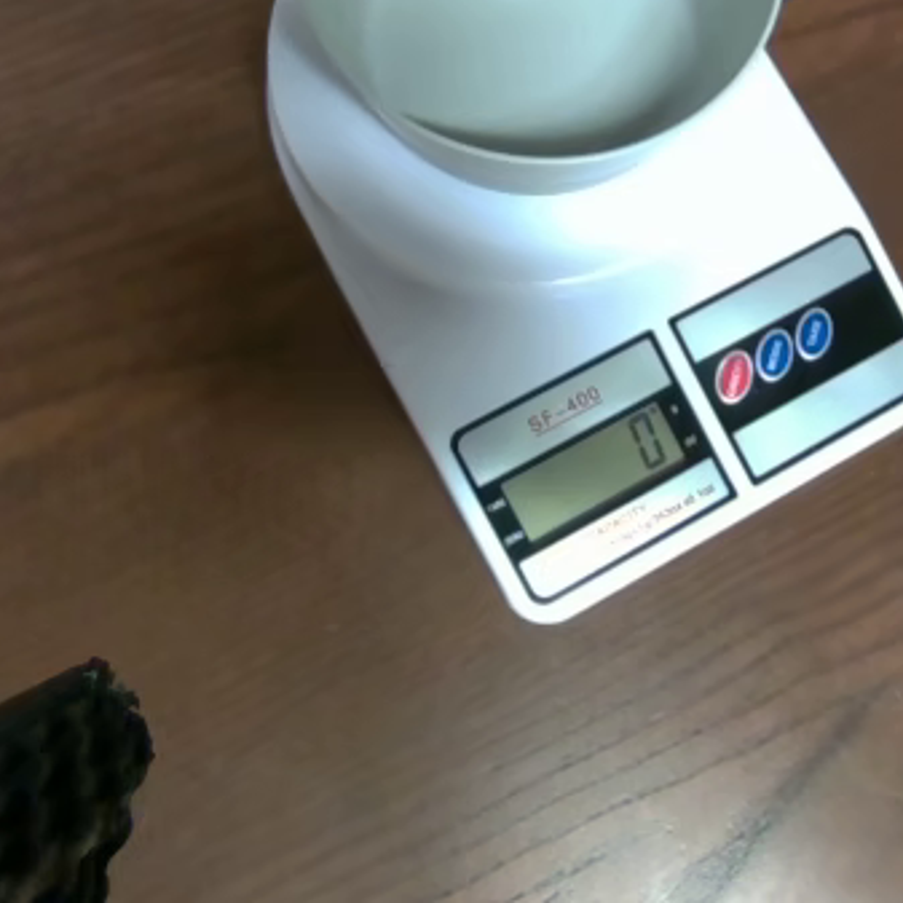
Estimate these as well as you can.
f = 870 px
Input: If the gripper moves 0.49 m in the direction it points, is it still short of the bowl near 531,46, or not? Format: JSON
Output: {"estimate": false}
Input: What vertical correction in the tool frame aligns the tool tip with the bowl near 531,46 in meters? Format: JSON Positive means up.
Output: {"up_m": 0.059}
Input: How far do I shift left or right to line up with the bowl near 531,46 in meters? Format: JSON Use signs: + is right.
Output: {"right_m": -0.008}
